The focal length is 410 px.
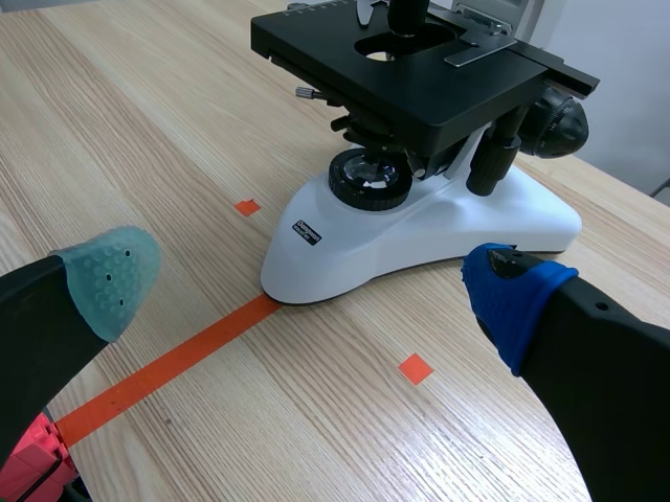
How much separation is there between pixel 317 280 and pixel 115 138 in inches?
11.77

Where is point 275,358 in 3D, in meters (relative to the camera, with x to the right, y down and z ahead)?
(-0.047, 0.078, 0.293)

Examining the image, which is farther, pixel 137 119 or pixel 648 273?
pixel 137 119

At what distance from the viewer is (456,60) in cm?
22.3

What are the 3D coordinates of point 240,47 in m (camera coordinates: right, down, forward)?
(-0.152, -0.303, 0.610)

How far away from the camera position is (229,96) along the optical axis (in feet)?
1.691

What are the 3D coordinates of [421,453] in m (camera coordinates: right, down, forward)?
(0.051, 0.132, 0.262)

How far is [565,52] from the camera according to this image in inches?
46.83

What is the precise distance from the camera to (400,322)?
0.326 meters

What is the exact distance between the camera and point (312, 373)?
28.9 cm

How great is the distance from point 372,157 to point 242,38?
1.446ft

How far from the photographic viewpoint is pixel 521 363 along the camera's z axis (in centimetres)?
9.7

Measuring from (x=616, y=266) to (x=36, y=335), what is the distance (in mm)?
470

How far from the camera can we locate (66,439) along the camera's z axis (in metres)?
0.242

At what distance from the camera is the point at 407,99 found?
19.3 cm

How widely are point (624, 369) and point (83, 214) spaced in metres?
0.405

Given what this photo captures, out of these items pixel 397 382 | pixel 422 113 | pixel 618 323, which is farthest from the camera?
pixel 397 382

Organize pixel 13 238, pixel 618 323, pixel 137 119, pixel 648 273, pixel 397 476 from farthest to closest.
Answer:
pixel 137 119 → pixel 648 273 → pixel 13 238 → pixel 397 476 → pixel 618 323

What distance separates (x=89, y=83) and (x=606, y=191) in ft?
2.136

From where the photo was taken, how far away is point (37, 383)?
8.0 cm

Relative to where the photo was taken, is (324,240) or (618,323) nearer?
(618,323)

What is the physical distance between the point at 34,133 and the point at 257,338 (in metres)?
0.344

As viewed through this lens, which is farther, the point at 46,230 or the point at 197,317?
the point at 46,230
